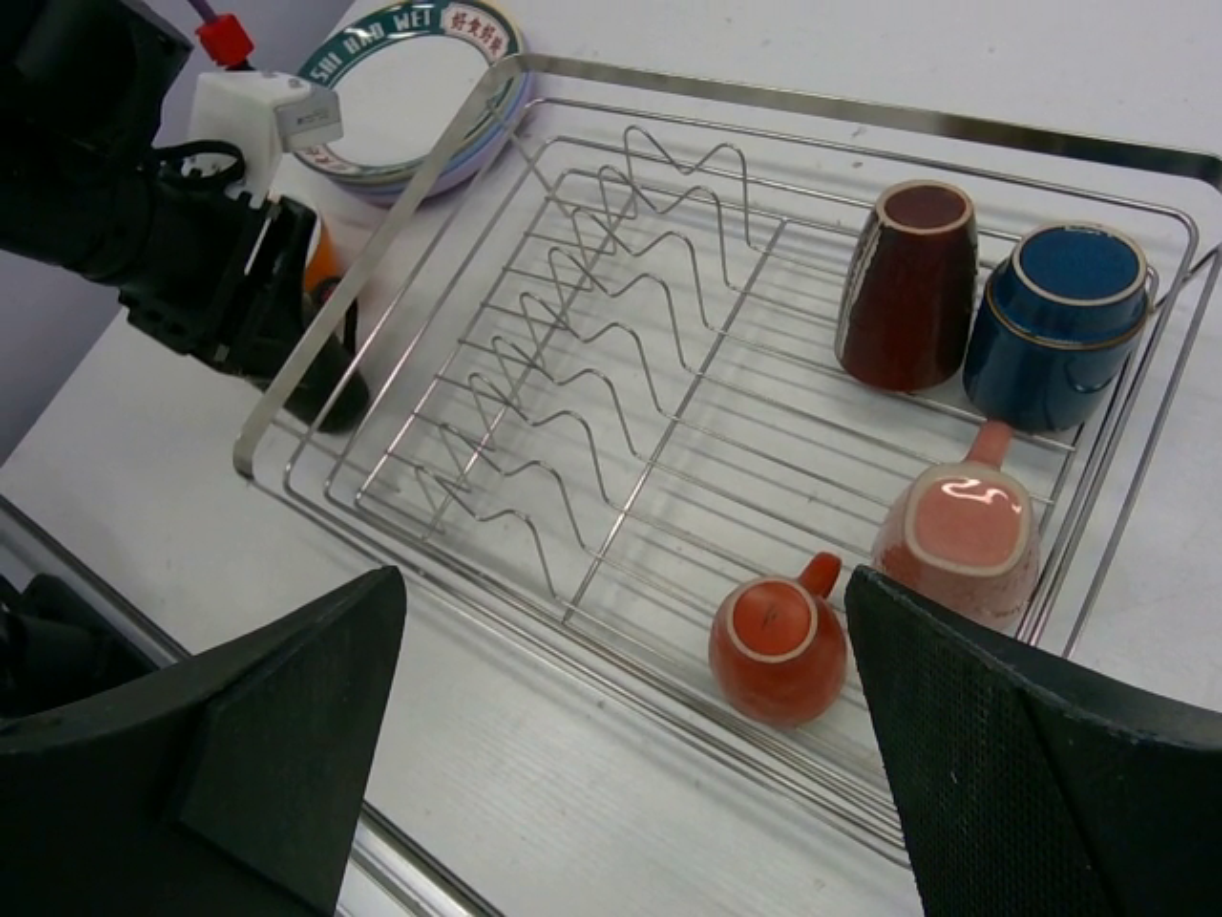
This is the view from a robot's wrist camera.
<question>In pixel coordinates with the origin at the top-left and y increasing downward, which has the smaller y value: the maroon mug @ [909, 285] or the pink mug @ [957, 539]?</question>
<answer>the maroon mug</answer>
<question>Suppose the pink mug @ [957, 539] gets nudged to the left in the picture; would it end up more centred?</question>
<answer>yes</answer>
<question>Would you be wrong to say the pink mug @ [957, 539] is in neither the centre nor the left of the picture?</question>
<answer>no</answer>
